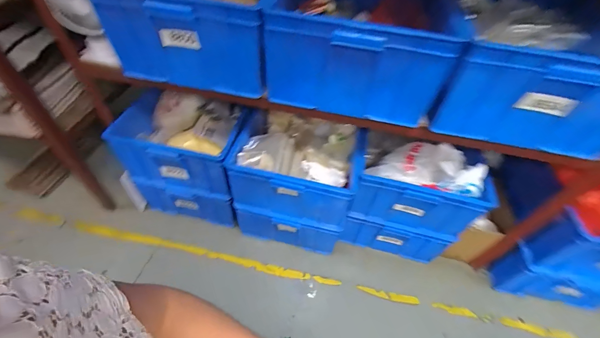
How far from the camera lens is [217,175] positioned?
961mm

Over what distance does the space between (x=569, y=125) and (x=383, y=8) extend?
1.835 ft

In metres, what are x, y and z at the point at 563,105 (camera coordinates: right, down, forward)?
(0.557, -0.135, 0.595)

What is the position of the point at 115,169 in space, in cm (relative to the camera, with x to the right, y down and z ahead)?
(-74.1, 0.2, 111.8)

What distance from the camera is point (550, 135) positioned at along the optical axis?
2.163 feet

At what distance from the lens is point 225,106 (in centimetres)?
119.3

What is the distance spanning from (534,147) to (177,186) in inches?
43.92

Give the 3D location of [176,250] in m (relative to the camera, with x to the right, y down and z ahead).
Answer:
(-0.500, 0.328, 1.133)

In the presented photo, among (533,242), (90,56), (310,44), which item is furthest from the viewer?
(533,242)

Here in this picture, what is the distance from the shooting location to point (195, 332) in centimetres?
33.7

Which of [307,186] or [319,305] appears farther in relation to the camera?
[319,305]

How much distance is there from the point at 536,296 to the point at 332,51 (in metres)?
1.206

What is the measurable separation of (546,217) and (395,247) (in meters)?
0.490

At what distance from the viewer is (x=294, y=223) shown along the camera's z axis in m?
1.023

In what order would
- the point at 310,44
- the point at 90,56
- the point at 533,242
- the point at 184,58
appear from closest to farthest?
the point at 310,44 → the point at 184,58 → the point at 90,56 → the point at 533,242

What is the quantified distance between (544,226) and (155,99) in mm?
1430

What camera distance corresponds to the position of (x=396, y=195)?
3.010 ft

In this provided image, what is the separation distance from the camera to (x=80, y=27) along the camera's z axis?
29.64 inches

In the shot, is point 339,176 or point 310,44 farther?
point 339,176

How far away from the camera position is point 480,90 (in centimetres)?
59.7

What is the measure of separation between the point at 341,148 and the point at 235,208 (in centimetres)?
45.8

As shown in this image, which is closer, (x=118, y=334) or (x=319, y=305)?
(x=118, y=334)

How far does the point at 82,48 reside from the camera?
32.35 inches
